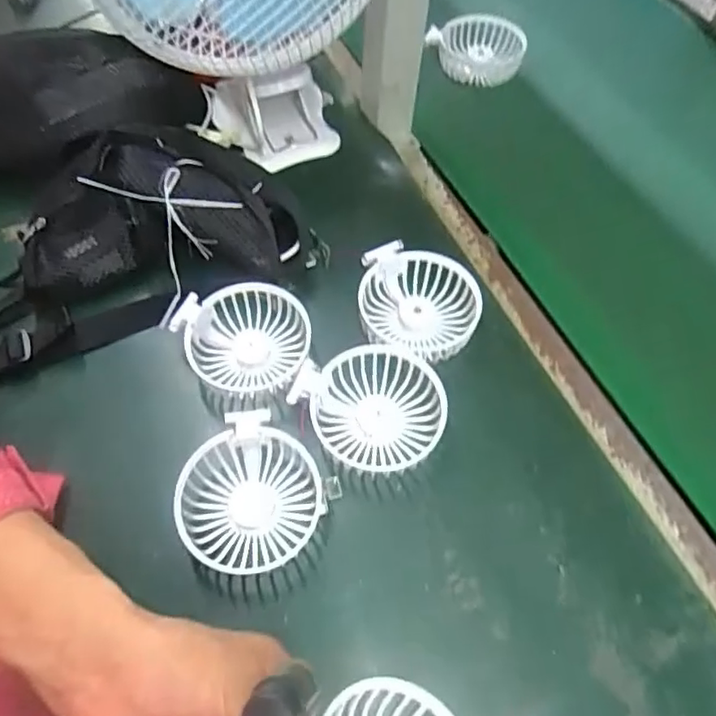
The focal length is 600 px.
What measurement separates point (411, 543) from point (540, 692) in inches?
4.11

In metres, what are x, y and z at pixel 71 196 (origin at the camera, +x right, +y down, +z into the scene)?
(-0.220, -0.124, 0.447)

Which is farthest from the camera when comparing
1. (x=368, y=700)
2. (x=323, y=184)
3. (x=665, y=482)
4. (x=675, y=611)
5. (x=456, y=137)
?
(x=456, y=137)

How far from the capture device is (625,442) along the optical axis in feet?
1.413

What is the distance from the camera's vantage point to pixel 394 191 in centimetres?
53.3

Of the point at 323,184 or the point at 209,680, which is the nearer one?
the point at 209,680

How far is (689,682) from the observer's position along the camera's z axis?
0.356m

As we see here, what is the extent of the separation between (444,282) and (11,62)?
43.7cm

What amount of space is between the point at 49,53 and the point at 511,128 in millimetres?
455

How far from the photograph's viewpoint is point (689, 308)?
1.742 ft

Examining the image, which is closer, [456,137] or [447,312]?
[447,312]

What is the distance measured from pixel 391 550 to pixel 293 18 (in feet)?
1.173

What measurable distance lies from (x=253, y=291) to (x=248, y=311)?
0.017 meters

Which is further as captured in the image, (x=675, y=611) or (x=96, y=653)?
(x=675, y=611)

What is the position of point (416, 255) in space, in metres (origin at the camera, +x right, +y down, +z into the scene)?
(0.045, -0.080, 0.468)

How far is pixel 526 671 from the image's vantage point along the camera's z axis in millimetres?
360

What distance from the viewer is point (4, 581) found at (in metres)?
0.297

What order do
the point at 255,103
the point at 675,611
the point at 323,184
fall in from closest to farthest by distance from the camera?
1. the point at 675,611
2. the point at 255,103
3. the point at 323,184

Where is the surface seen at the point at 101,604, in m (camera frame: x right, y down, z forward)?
(-0.122, 0.116, 0.287)

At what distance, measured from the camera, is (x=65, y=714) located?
0.901ft

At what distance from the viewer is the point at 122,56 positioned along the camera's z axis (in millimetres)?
525

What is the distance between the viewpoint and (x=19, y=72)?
1.697ft

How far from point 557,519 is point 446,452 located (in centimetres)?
8.0
